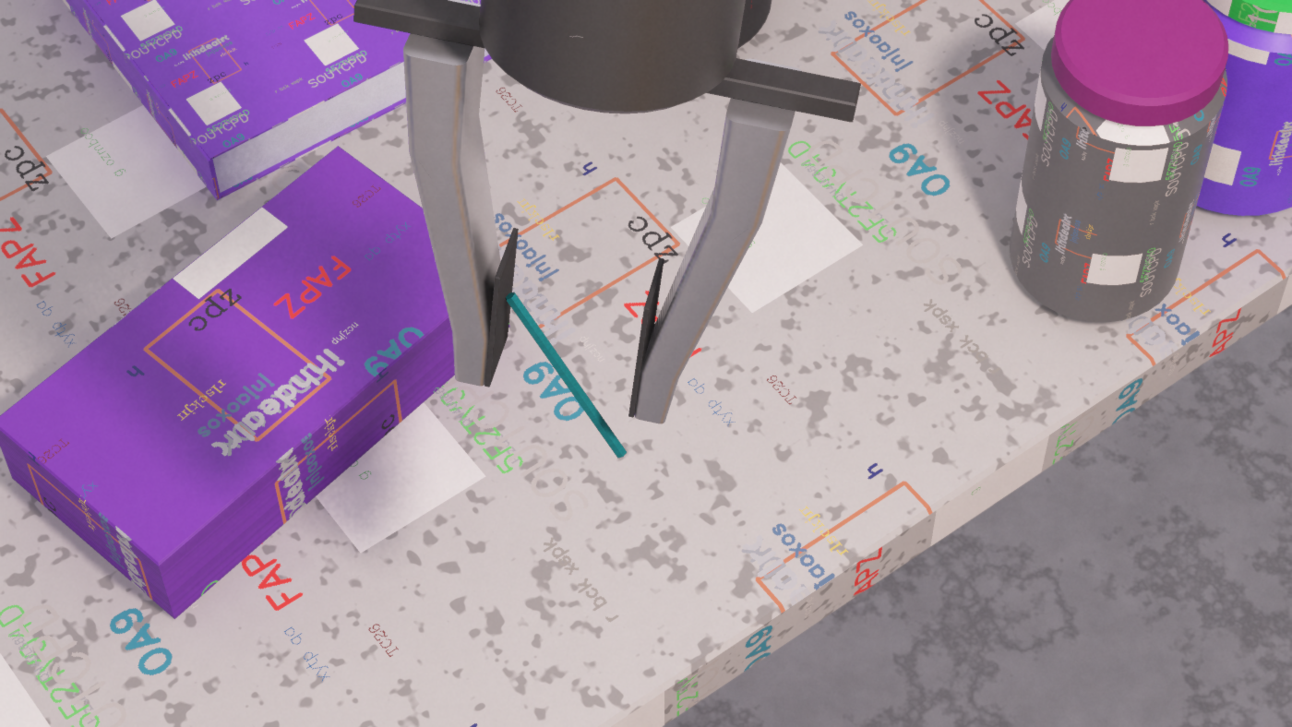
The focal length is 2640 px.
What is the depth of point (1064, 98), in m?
0.94
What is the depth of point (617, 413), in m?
1.00
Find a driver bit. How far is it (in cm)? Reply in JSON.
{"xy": [565, 375], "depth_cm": 75.1}
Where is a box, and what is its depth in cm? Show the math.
Location: (241, 384)
Opposite edges: (165, 283), (335, 478)
Size in pixels = √((335 - 165)² + (478 - 283)²) = 259 px
True size ≈ 9.7 cm
Depth = focal length · true size / size in pixels = 2640 · 9.7 / 259 = 98.9 cm
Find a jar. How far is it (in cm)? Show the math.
Location: (1118, 154)
Opposite edges: (1028, 140), (1205, 171)
Size in pixels = √((1205 - 1028)² + (171 - 140)²) = 180 px
True size ≈ 6.4 cm
Depth = focal length · true size / size in pixels = 2640 · 6.4 / 180 = 93.9 cm
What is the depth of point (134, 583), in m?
0.95
